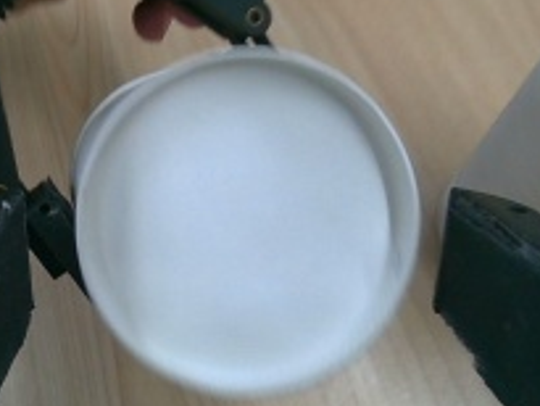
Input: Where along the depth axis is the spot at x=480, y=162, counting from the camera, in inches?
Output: 8.1 in
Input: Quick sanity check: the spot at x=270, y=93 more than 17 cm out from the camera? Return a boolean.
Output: False
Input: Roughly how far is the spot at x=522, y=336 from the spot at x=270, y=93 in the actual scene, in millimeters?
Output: 71 mm
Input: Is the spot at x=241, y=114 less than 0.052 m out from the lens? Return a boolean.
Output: False
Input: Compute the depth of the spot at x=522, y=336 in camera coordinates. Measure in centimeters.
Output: 8.5 cm
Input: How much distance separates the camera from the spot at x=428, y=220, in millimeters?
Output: 239 mm
